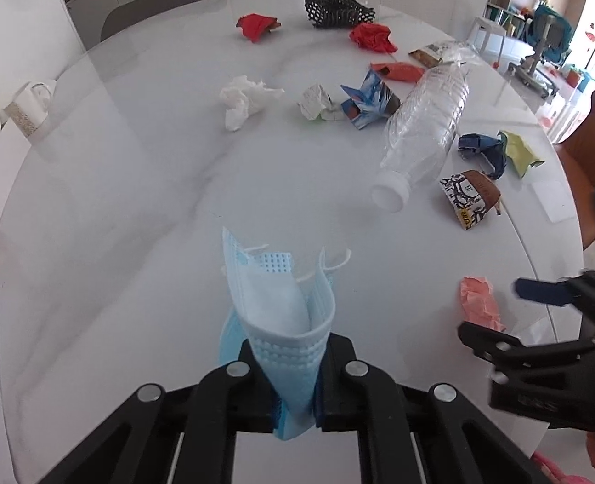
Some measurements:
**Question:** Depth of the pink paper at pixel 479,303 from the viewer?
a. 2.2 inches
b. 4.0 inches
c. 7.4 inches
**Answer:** c

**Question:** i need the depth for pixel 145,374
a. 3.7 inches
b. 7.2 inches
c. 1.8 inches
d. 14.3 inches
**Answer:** b

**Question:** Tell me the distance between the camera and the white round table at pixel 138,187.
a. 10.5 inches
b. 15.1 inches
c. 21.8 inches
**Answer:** a

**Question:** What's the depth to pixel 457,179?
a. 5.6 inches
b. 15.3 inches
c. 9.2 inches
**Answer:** c

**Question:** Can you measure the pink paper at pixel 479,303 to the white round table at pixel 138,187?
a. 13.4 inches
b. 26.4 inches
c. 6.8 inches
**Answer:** a

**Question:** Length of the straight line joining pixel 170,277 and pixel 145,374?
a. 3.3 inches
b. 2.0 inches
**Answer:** a

